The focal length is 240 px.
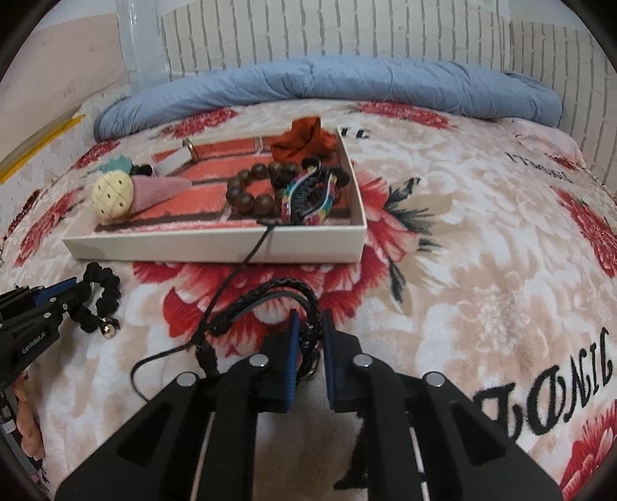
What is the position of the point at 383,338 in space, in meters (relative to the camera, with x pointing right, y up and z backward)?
(0.045, -0.053, -0.134)

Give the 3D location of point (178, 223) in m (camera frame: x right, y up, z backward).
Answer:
(-0.132, 0.030, -0.214)

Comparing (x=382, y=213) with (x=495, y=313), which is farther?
(x=382, y=213)

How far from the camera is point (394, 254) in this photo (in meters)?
0.182

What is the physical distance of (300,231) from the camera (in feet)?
0.495

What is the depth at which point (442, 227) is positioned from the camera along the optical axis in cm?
19.9

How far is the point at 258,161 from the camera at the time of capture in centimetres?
30.2

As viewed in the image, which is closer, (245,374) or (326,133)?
(245,374)

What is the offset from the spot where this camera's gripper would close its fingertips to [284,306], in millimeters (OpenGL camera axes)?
(-17, 1, -24)

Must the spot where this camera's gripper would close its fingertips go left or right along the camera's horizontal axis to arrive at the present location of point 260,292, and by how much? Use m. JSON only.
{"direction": "left", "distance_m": 0.029}

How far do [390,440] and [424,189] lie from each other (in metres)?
0.260

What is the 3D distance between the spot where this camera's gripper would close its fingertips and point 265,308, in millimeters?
38

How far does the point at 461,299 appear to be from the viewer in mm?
145

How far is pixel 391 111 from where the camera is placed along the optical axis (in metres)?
0.513

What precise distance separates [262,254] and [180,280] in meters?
0.073

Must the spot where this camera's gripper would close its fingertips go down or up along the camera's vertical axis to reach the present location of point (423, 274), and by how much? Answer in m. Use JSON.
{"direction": "up", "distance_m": 0.020}

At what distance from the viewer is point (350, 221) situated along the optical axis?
204 mm

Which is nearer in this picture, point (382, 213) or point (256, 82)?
point (382, 213)

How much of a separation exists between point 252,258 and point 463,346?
0.161 metres

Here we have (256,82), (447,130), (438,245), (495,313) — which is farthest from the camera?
(256,82)

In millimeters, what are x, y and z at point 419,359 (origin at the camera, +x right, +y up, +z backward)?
(66, -64, -121)

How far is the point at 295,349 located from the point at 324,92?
73.2 centimetres

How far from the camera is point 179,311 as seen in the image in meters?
0.150

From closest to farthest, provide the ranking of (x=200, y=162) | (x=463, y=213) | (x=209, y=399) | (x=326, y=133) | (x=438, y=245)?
(x=209, y=399), (x=438, y=245), (x=463, y=213), (x=326, y=133), (x=200, y=162)

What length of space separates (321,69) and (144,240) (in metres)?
0.715

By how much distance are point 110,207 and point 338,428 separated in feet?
0.941

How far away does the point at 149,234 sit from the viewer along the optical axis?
15.3cm
